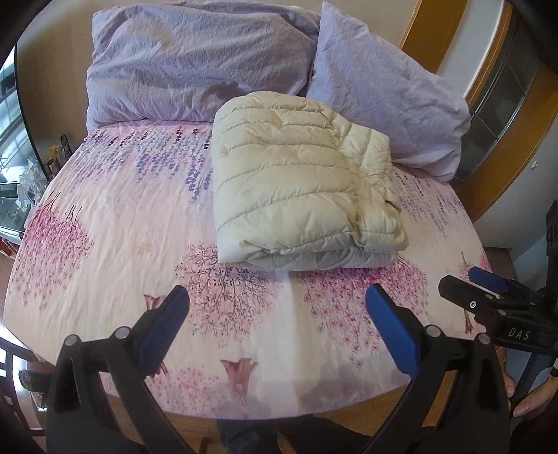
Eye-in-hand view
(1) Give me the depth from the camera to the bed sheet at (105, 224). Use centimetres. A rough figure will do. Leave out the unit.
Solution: 21
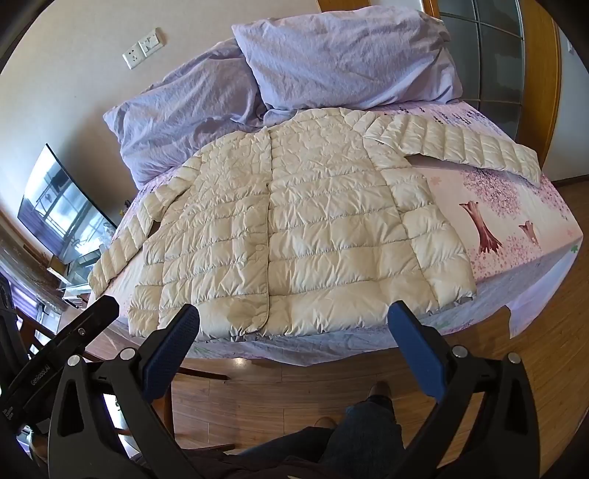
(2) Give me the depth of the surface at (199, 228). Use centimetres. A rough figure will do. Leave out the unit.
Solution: 36
